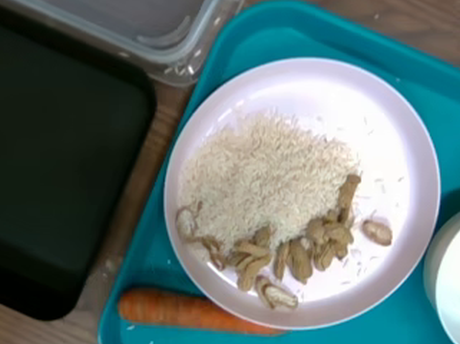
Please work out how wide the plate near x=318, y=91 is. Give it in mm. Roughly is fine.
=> approx. 187mm
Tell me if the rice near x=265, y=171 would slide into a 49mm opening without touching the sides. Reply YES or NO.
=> NO
